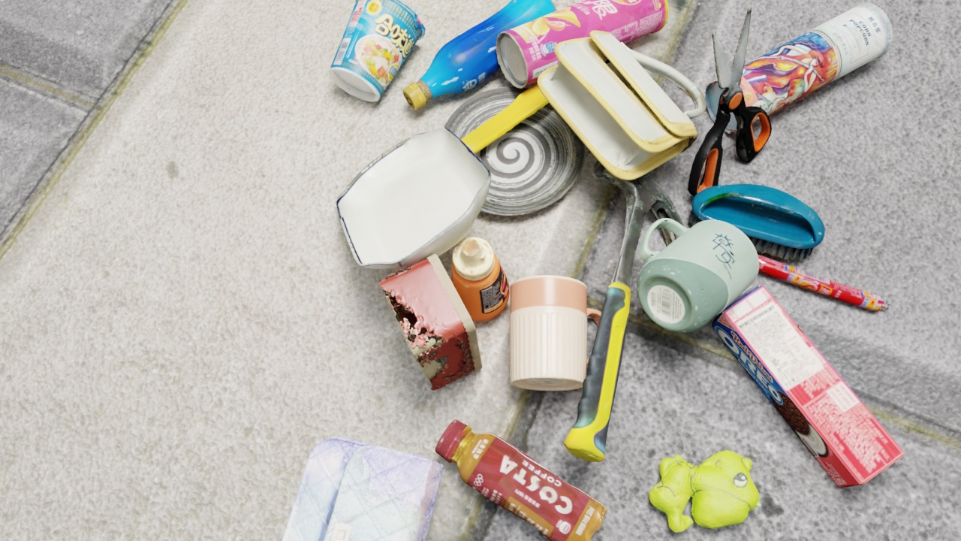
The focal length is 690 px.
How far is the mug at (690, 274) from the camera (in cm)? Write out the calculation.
Endpoints: (638, 275), (758, 274)
True size ≈ 12.1 cm
Size in pixels = sqrt((758 - 638)^2 + (275 - 274)^2) = 120 px
Depth = focal length * true size / size in pixels = 690 * 12.1 / 120 = 69.6 cm
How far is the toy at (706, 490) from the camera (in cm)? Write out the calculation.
Endpoints: (649, 492), (759, 492)
True size ≈ 10.9 cm
Size in pixels = 759 - 649 = 110 px
Depth = focal length * true size / size in pixels = 690 * 10.9 / 110 = 68.4 cm
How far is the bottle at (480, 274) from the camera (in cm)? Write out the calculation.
Endpoints: (461, 242), (498, 315)
True size ≈ 8.5 cm
Size in pixels = sqrt((498 - 461)^2 + (315 - 242)^2) = 82 px
Depth = focal length * true size / size in pixels = 690 * 8.5 / 82 = 71.5 cm
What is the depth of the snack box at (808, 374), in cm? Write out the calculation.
Endpoints: (736, 301), (876, 475)
True size ≈ 22.8 cm
Size in pixels = sqrt((876 - 736)^2 + (475 - 301)^2) = 223 px
Depth = focal length * true size / size in pixels = 690 * 22.8 / 223 = 70.5 cm
